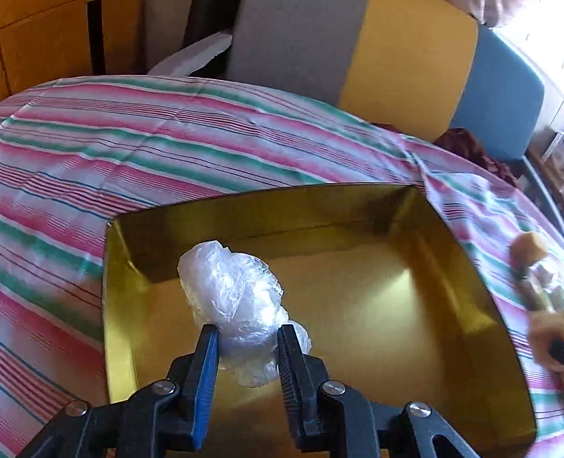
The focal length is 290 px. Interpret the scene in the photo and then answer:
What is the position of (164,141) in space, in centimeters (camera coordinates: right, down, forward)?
(-13.7, -10.8, 31.5)

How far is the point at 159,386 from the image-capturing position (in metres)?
0.069

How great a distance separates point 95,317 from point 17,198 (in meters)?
0.193

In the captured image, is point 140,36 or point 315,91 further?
point 140,36

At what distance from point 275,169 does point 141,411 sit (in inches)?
11.19

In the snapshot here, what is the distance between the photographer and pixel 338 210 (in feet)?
0.850

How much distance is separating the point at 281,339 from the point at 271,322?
0.012 meters

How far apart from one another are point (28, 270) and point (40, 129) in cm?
26.9

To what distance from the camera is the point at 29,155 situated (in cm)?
26.4

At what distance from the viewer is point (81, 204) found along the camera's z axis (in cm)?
23.4

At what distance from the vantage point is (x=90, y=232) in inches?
8.58

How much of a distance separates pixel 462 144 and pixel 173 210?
708 millimetres

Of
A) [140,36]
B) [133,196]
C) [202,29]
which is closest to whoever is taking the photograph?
[133,196]

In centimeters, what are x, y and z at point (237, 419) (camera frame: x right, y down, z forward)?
(-2.5, 12.0, 15.2)

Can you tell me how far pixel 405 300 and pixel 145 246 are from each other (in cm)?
22.5

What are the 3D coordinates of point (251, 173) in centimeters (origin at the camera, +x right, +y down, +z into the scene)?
(-3.2, -5.9, 30.4)

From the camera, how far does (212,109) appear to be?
377 mm

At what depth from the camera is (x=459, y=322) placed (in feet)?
0.740

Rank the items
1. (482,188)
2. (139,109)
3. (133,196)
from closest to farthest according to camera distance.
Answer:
(133,196), (139,109), (482,188)

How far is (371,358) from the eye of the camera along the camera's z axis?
0.654 ft

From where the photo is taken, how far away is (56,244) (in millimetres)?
200

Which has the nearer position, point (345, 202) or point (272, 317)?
point (272, 317)
